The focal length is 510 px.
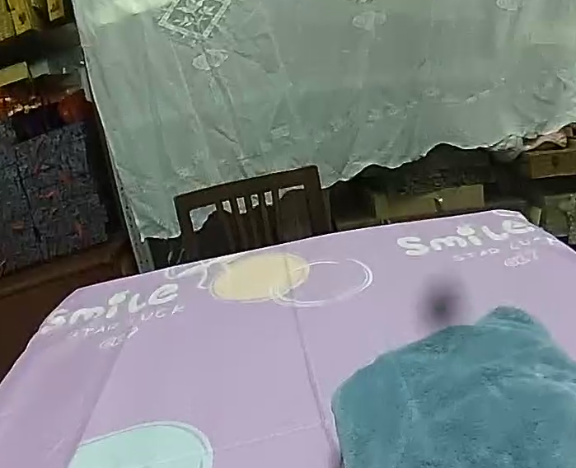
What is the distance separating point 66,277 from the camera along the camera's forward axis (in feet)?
4.664

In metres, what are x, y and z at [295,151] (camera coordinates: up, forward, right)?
(0.228, 1.382, 0.018)

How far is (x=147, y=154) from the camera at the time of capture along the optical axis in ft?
4.402

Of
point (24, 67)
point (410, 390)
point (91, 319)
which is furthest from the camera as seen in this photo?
point (24, 67)

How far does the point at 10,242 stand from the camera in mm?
1536

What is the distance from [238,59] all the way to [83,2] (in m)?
0.475

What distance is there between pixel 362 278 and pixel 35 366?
19.70 inches

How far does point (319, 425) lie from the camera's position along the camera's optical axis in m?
0.428

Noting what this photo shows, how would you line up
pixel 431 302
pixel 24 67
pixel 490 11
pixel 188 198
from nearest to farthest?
pixel 431 302
pixel 188 198
pixel 490 11
pixel 24 67

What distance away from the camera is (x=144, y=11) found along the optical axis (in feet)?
4.074

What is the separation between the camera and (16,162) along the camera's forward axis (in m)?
1.486

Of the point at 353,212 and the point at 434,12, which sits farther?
the point at 353,212

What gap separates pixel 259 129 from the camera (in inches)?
53.39

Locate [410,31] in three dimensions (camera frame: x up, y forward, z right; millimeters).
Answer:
(587, 1331, 328)

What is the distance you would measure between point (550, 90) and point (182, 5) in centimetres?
106.7

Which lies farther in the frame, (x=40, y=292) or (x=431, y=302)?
(x=40, y=292)

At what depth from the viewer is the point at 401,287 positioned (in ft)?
2.260

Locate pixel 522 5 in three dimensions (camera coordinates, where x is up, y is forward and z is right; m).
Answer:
(0.731, 1.310, 0.668)

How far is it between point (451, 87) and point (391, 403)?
1.257 m

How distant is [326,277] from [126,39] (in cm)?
92.1

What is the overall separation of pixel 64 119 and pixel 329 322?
1.326 metres

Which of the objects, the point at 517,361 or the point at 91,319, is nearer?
the point at 517,361

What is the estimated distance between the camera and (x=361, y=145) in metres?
1.404
